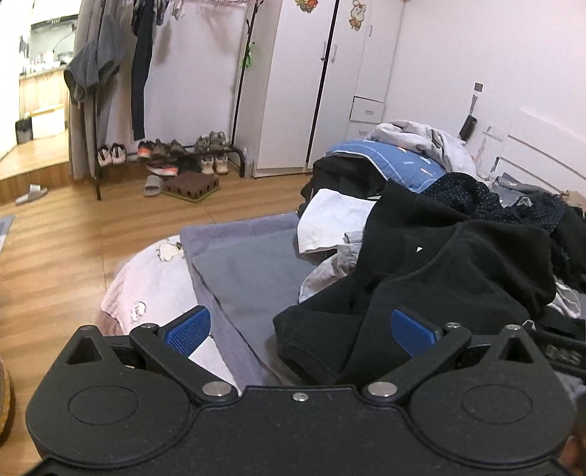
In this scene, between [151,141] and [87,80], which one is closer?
[87,80]

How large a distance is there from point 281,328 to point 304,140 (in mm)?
1818

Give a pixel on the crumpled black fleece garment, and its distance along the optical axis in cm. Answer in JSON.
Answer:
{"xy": [437, 278], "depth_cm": 28.5}

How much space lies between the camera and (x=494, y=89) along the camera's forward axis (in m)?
1.362

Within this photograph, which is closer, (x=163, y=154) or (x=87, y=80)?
(x=87, y=80)

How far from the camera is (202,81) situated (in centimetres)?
170.0

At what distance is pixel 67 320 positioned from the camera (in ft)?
2.415

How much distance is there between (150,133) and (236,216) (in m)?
0.941

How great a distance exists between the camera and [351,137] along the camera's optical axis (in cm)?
213.5

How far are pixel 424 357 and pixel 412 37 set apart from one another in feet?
8.375

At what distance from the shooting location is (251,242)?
0.465 metres

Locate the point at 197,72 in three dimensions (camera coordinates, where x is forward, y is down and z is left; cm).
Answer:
(164.8, -114.8, 67.3)

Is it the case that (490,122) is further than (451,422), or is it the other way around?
(490,122)

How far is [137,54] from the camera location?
1.125 m

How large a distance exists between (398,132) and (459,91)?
1188 mm

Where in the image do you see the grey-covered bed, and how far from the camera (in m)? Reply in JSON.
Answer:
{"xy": [247, 278], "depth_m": 0.395}

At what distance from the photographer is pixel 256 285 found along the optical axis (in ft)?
1.258

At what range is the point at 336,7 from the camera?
55.57 inches

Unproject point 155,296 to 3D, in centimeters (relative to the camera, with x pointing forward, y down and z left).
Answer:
(36.9, 8.4, 19.9)
